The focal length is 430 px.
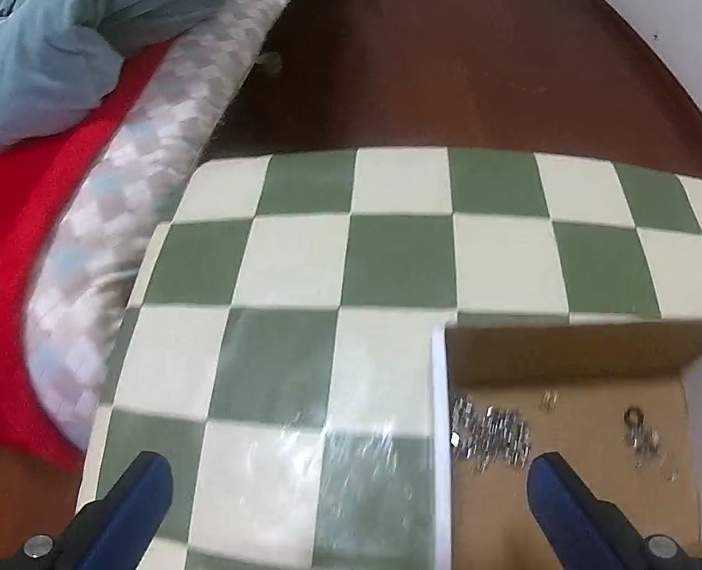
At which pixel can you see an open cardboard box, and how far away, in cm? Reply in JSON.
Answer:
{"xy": [589, 350], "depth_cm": 19.8}

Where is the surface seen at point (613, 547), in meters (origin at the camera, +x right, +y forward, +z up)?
(0.052, 0.061, -0.050)

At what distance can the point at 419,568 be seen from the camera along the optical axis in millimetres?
190

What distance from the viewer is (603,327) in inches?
7.07

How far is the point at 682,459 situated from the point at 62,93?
0.62 m

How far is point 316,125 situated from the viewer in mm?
1103

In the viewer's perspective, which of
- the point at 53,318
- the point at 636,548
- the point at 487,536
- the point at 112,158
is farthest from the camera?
the point at 112,158

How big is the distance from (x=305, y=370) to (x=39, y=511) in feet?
2.70

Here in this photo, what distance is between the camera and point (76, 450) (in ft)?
1.12

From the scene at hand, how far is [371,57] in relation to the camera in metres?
1.28

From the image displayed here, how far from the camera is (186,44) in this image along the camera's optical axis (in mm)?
523

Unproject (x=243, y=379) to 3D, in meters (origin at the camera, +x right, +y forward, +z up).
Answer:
(-0.068, 0.261, -0.059)

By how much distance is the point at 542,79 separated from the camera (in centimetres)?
115.1

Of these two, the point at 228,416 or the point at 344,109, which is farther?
the point at 344,109

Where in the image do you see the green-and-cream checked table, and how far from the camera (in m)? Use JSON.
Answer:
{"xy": [393, 272], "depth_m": 0.290}

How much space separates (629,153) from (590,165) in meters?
0.87

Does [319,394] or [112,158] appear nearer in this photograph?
[319,394]

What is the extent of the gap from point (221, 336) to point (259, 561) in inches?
5.81

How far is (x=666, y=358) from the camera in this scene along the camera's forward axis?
20.3 centimetres
